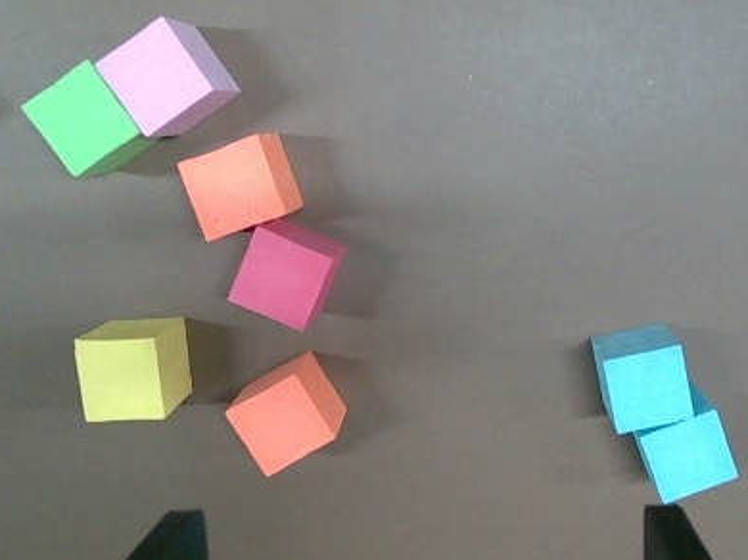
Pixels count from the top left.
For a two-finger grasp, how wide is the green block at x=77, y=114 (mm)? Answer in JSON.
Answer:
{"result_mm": 71}
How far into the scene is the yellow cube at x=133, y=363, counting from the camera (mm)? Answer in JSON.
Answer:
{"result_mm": 539}
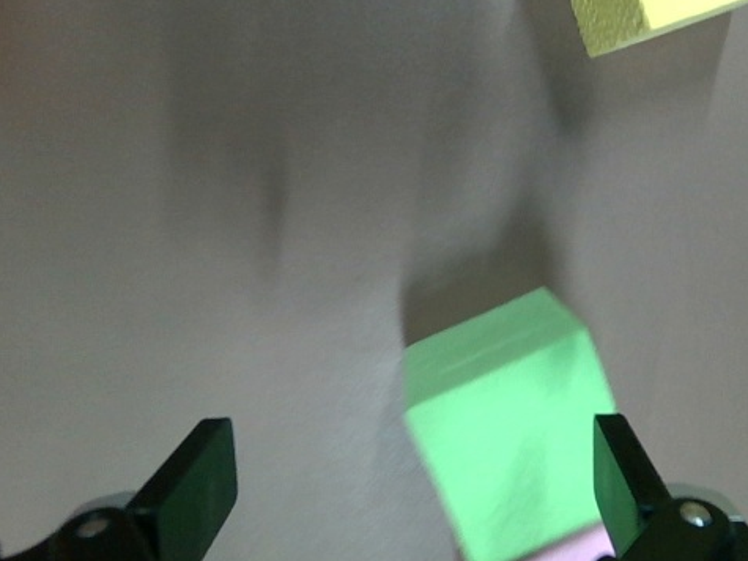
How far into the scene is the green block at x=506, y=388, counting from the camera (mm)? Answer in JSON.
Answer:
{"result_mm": 184}
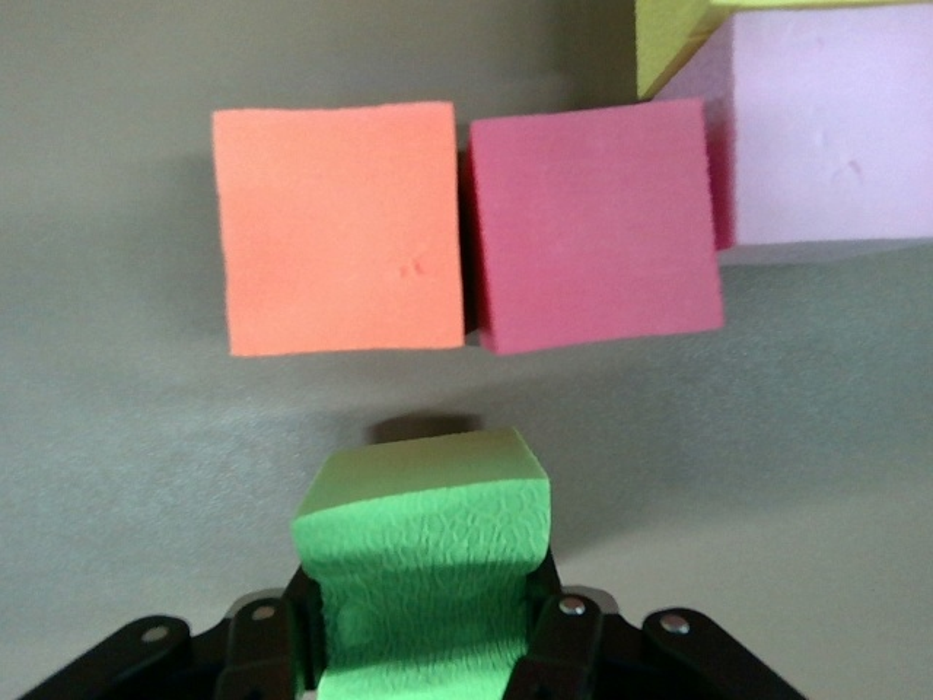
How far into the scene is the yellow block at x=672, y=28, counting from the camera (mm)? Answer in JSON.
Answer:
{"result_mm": 167}
